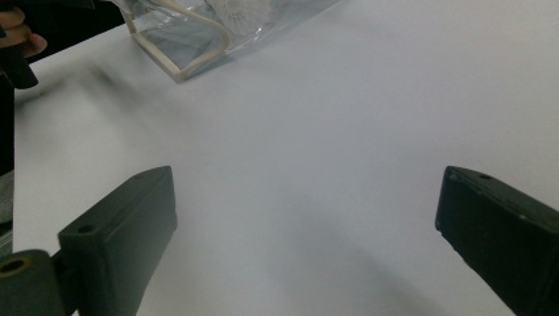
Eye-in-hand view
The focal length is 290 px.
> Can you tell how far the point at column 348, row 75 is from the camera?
about 9.7 in
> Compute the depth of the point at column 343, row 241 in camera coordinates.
about 5.9 in
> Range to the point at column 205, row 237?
about 6.7 in
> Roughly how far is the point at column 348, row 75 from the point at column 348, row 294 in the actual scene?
about 7.0 in
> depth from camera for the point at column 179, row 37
about 14.5 in
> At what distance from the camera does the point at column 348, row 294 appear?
about 5.3 in
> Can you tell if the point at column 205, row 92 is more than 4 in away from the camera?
yep
